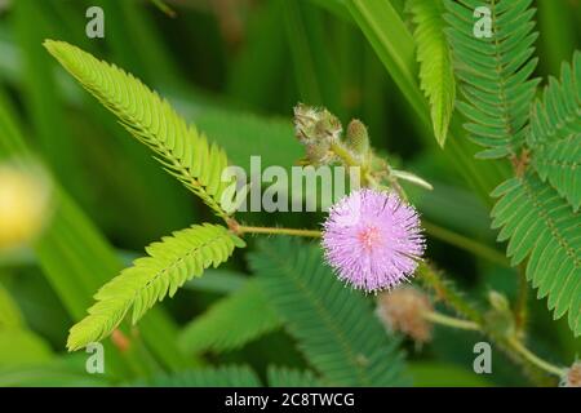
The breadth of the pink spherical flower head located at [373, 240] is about 0.7 in.
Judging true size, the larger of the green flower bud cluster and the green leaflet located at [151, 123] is the green leaflet.
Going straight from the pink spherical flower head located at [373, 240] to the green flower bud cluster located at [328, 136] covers 0.9 in.
